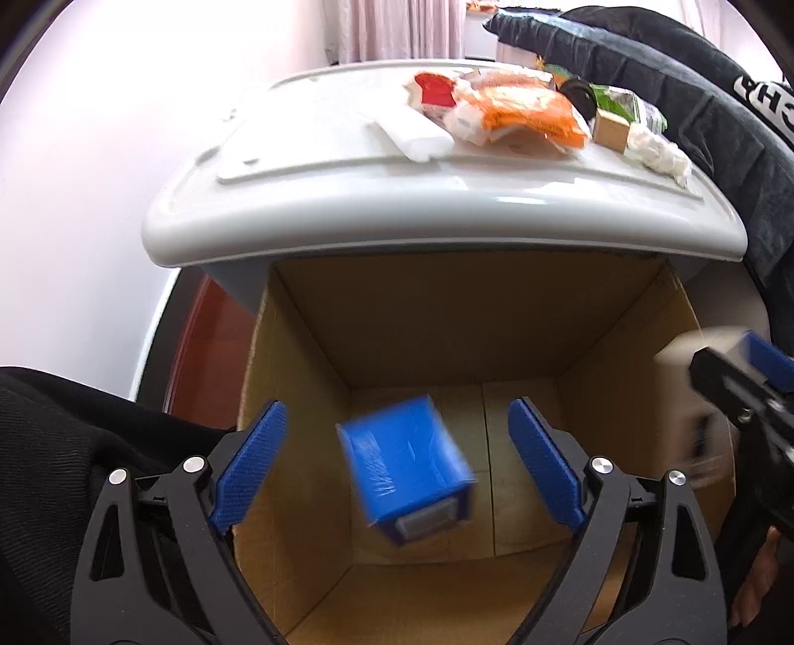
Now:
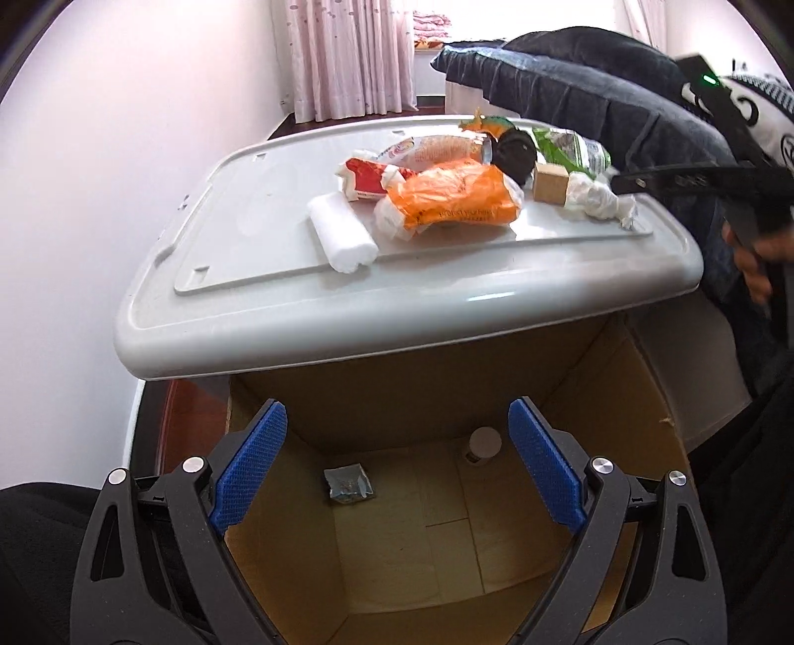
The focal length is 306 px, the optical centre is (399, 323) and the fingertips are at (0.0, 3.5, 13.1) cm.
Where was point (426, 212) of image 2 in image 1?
[505, 115]
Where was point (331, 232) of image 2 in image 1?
[401, 126]
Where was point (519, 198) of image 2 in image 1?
[587, 129]
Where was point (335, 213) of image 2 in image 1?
[405, 113]
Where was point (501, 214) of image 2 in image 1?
[572, 137]
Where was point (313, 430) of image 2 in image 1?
[343, 352]
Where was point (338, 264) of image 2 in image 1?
[410, 151]
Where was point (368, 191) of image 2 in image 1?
[435, 105]
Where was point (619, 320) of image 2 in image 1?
[671, 270]
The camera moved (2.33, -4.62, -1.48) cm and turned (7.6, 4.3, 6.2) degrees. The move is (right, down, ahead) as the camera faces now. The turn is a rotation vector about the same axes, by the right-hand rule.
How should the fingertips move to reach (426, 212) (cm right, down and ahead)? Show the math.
In image 1: (505, 115)
Lens distortion: too large to triangulate
Estimated depth ≈ 19.4 cm
Right of the camera ≈ 1.8 cm
Down from the camera ≈ -7.4 cm
From the fingertips = (right, down, depth) − fingertips = (1.8, -7.4, 19.4) − (0.0, 3.5, 13.1) = (1.8, -10.9, 6.3) cm
Between the fingers? no
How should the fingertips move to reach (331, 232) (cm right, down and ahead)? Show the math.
In image 1: (401, 126)
Lens distortion: too large to triangulate
Estimated depth ≈ 21.8 cm
Right of the camera ≈ -5.1 cm
Down from the camera ≈ -6.9 cm
From the fingertips = (right, down, depth) − fingertips = (-5.1, -6.9, 21.8) − (0.0, 3.5, 13.1) = (-5.1, -10.4, 8.7) cm
Between the fingers? no
